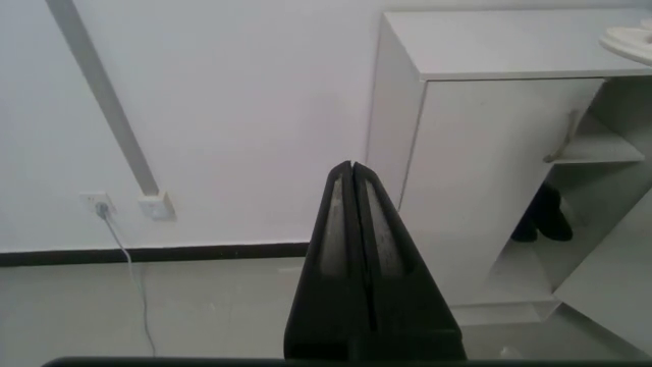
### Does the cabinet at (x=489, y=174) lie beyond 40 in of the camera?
no

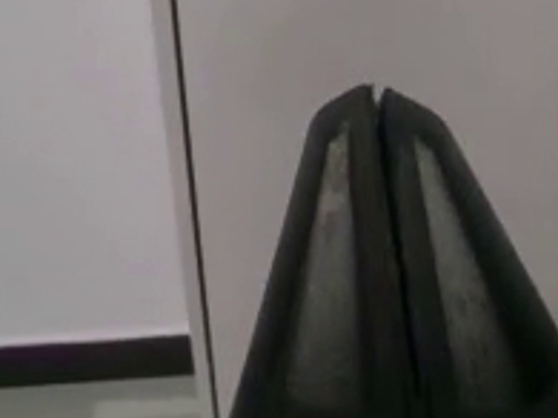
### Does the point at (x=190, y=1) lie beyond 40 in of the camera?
no

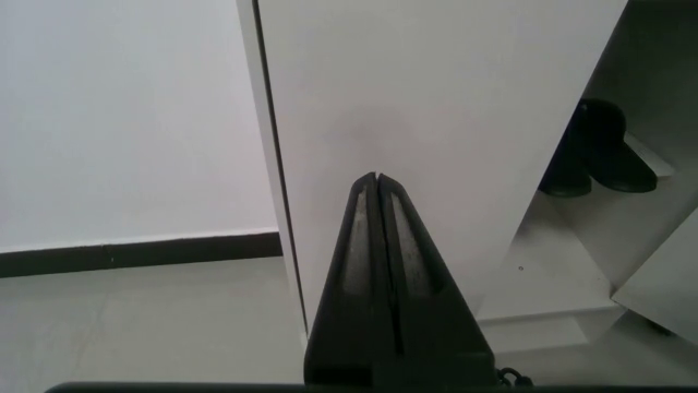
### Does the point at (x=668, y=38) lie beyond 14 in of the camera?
yes

